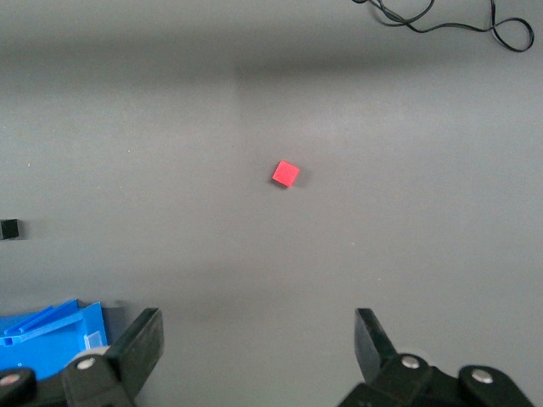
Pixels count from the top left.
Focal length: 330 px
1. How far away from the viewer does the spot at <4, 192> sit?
It's about 63.5 centimetres away.
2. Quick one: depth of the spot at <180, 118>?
Its depth is about 60.3 centimetres.
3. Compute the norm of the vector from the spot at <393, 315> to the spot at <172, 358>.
Close to 45.0 centimetres.
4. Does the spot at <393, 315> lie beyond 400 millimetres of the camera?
Yes
